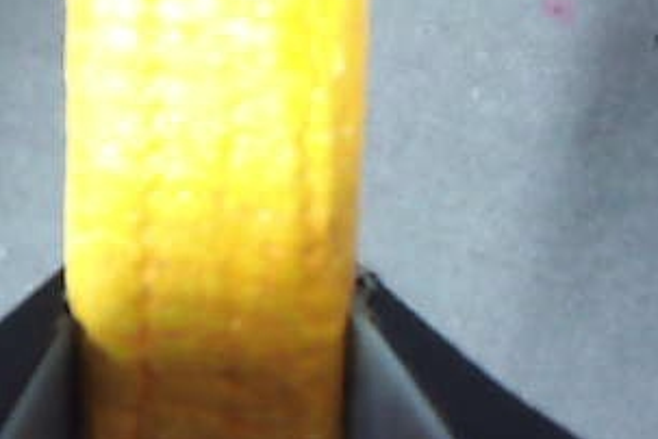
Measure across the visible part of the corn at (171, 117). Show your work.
Real size ~ 3.2 cm
Edge pixels: (67, 116), (360, 120)
Size in pixels = sqrt((360 - 67)**2 + (120 - 116)**2) = 293 px
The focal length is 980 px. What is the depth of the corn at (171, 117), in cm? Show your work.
Depth = focal length * real size / size in pixels = 980 * 3.2 / 293 = 10.7 cm
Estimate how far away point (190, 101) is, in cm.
10.3
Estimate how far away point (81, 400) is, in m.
0.115
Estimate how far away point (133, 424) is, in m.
0.110
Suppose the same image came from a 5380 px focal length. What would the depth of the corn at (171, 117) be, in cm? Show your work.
Depth = focal length * real size / size in pixels = 5380 * 3.2 / 293 = 58.8 cm
